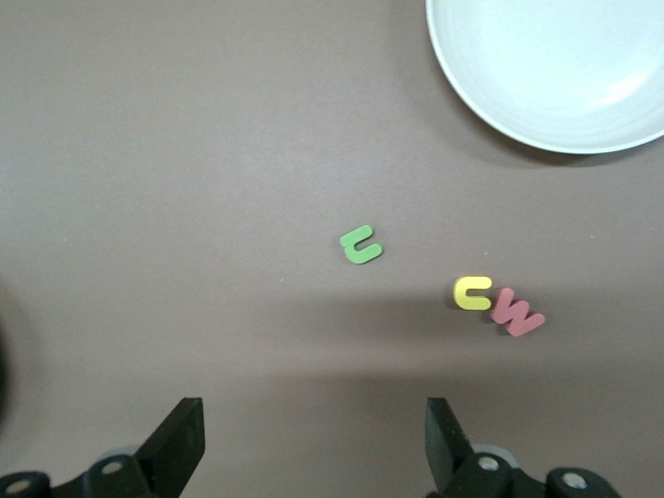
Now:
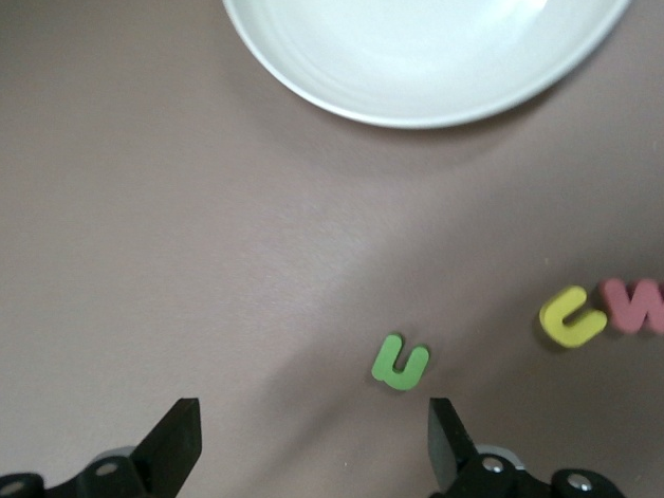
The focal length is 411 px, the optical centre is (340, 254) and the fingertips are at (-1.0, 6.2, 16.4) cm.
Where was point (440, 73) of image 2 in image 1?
[520, 98]
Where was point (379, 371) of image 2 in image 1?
[344, 241]
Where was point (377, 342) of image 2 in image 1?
[356, 224]
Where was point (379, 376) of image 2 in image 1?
[342, 243]
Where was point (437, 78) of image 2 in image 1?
[516, 100]
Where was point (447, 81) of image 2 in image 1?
[520, 107]
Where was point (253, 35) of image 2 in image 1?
out of view
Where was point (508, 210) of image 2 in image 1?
[489, 209]
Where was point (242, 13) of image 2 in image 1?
out of view
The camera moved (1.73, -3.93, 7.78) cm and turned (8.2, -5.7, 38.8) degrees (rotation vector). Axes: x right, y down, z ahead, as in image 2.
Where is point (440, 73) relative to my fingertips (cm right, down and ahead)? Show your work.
In image 1: (520, 98)
Lens distortion: small
Corrected for the turn = (520, 98) rotated by (-8.2, 5.7, -38.8) degrees = (437, 67)
Shift in y = 67 - 73 = -6 px, too small to triangulate
Depth: about 19.8 cm
Right of the camera = (x - centre x) * depth / focal length = (440 - 340) * 19.8 / 411 = 4.8 cm
Down from the camera = (y - centre y) * depth / focal length = (73 - 254) * 19.8 / 411 = -8.7 cm
Offset = (right, down, depth) - fingertips = (4.8, -8.7, 19.8) - (-1.0, 6.2, 16.4) = (5.8, -14.9, 3.4) cm
Between the fingers? no
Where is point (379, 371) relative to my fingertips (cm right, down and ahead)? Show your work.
In image 1: (344, 241)
Lens distortion: small
Corrected for the turn = (344, 241) rotated by (-8.2, 5.7, -38.8) degrees = (392, 283)
Shift in y = 283 - 371 = -88 px
Pixels from centre = 283 - 254 = 29 px
Depth = (focal length * move down - pixels from centre * move ahead) / shift = (411 * (-3.93) - 29 * 7.78) / (-88) = (-1615.23 - 225.62) / (-88) = -1840.85 / (-88) = 20.9 cm
Right of the camera = (x - centre x) * depth / focal length = (379 - 340) * 20.9 / 411 = 2.0 cm
Down from the camera = (y - centre y) * depth / focal length = (371 - 254) * 20.9 / 411 = 5.9 cm
Offset = (right, down, depth) - fingertips = (2.0, 5.9, 20.9) - (-1.0, 6.2, 16.4) = (3.0, -0.3, 4.5) cm
Between the fingers? no
